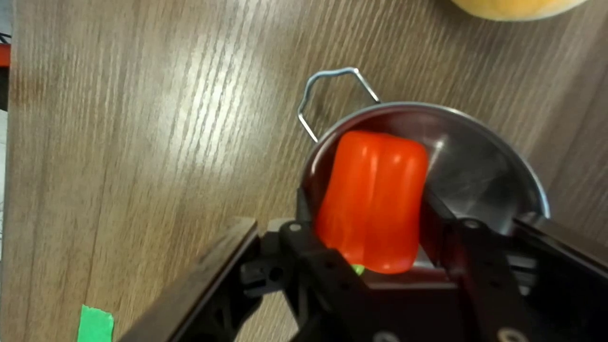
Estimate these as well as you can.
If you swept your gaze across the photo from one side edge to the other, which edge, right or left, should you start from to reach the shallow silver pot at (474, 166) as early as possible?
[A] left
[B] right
[B] right
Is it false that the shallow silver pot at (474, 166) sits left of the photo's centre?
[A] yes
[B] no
[A] yes
